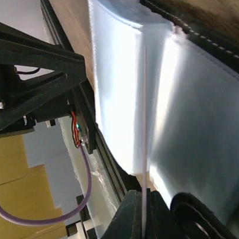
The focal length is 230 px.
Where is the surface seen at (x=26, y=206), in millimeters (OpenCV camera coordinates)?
(-1271, 1197, 3256)

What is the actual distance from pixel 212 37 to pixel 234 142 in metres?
0.034

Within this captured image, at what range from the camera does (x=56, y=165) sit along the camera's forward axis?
363.8 centimetres

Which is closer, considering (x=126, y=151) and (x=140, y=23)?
(x=140, y=23)

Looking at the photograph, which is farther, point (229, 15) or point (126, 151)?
point (126, 151)

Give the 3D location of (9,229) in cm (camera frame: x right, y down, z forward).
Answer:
(-140.6, 141.2, 305.0)

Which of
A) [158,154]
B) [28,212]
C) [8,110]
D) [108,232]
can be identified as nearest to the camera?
[108,232]

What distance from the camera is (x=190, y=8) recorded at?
0.083 metres

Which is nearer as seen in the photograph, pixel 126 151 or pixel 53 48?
pixel 126 151

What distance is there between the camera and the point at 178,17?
3.49 inches

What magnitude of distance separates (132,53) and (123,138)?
56 millimetres

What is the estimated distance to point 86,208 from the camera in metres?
0.757

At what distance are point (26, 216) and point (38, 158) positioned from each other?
0.847m

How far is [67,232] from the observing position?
3053 mm

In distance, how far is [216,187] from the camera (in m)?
0.080

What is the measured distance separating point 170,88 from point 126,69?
0.079 feet

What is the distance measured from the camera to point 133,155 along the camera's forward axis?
135 millimetres

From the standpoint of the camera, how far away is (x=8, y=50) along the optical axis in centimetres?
15.3

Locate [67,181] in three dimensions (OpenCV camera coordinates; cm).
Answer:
(-76.9, 92.6, 352.1)

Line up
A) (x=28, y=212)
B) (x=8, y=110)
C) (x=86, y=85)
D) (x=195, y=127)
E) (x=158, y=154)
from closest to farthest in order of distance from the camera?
1. (x=195, y=127)
2. (x=158, y=154)
3. (x=8, y=110)
4. (x=86, y=85)
5. (x=28, y=212)

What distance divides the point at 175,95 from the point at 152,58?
1.8cm

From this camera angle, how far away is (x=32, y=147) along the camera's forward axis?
3.754 meters

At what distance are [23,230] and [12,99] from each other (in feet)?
11.252
